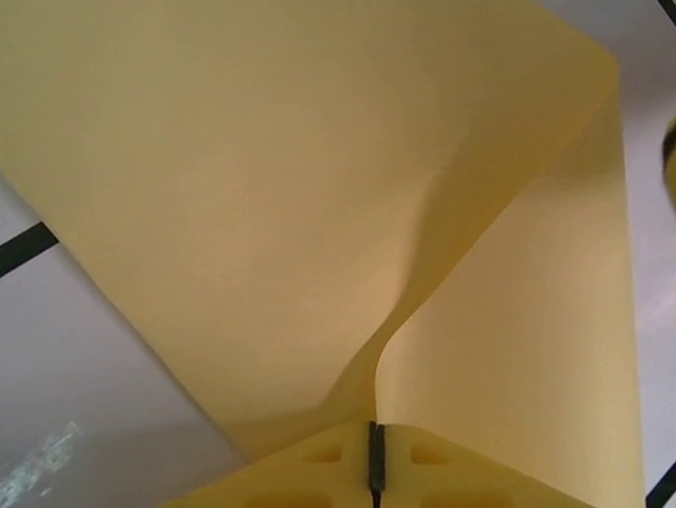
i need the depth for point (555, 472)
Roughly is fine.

~106 millimetres

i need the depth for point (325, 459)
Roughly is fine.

~81 millimetres

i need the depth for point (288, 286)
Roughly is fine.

~99 millimetres

